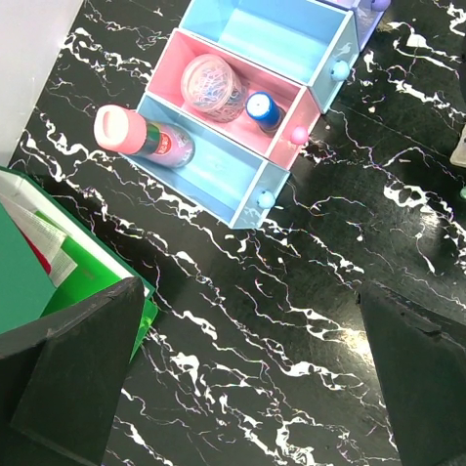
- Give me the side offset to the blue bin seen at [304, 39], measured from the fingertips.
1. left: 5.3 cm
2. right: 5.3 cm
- 2. right: 5.3 cm
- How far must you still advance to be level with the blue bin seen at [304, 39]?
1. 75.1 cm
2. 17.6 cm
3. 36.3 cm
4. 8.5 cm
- 3. 36.3 cm
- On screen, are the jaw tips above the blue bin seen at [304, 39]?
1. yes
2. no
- 2. no
